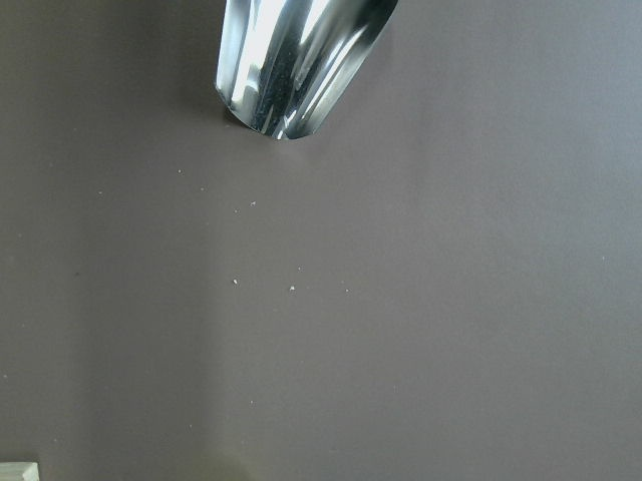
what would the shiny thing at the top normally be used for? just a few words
scooping up loose stuff
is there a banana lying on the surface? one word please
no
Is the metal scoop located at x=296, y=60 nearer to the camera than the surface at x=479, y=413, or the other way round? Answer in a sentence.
Of the surface at x=479, y=413 and the metal scoop located at x=296, y=60, the one in front from the camera's view is the metal scoop located at x=296, y=60.
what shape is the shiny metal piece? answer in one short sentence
it's curved like a trough, with a rounded end.
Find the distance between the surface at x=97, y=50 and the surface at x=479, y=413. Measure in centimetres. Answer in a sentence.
The surface at x=97, y=50 and the surface at x=479, y=413 are 36.1 cm apart.
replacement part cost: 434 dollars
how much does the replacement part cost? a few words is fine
434 dollars
